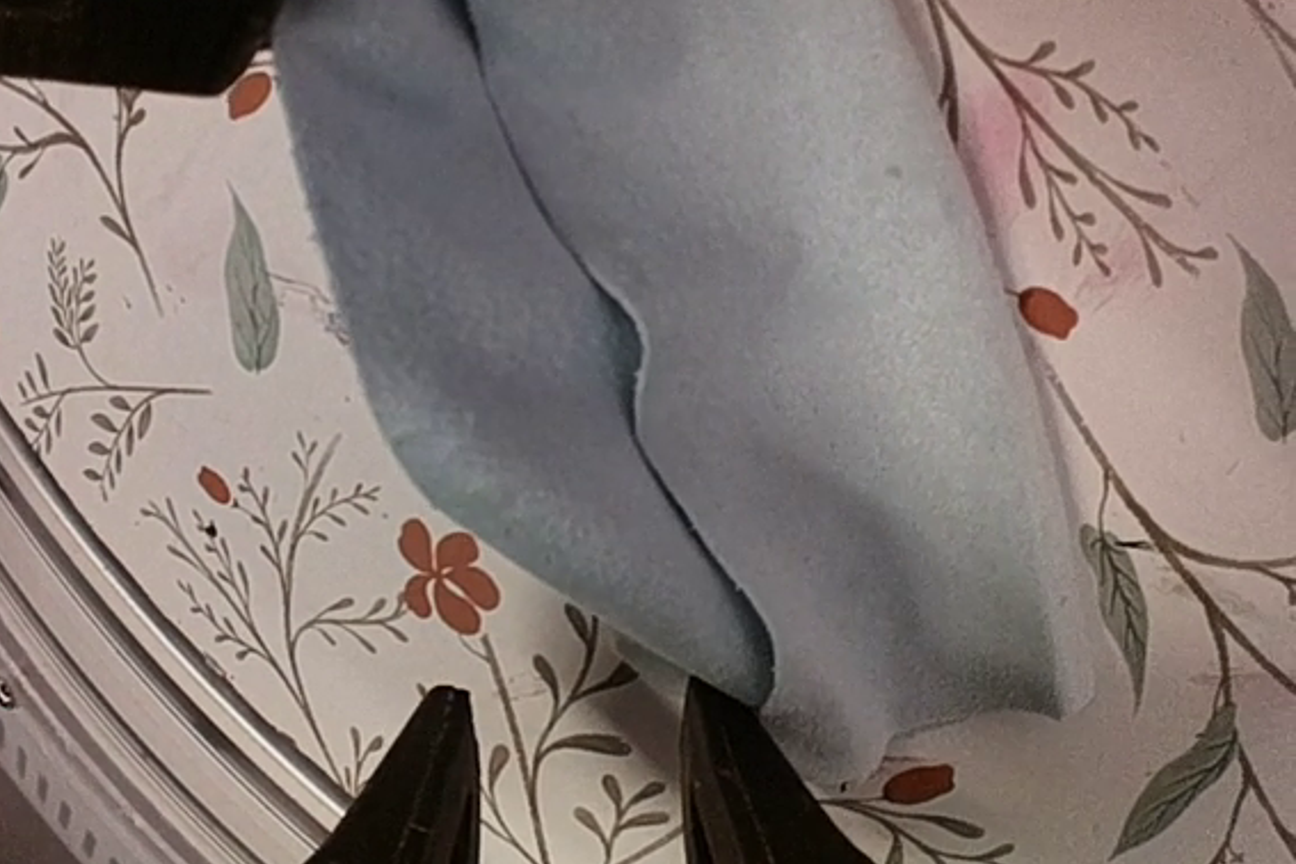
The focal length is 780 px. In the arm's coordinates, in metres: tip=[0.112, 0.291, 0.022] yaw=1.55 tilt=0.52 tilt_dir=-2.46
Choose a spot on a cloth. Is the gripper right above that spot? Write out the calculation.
Cloth: pixel (702, 232)
Spot straight below the gripper: (612, 666)
Offset right in the picture ≈ 0.015 m
Offset up in the picture ≈ 0.062 m
Picture right, in the arm's axes = (cos(yaw), sin(yaw)) = (cos(1.55), sin(1.55)) = (0.021, 1.000)
Picture up, in the arm's axes = (-sin(yaw), cos(yaw)) = (-1.000, 0.021)
Move = offset right * picture right + offset up * picture up = 0.015 * (0.021, 1.000) + 0.062 * (-1.000, 0.021) = (-0.062, 0.016) m
New position = tip + move = (0.112, 0.291) + (-0.062, 0.016) = (0.050, 0.307) m
Distance to move = sqrt((-0.062)^2 + 0.016^2) = 0.064 m
Lined up (within 0.02 m)? 0.064 >= 0.02, so no
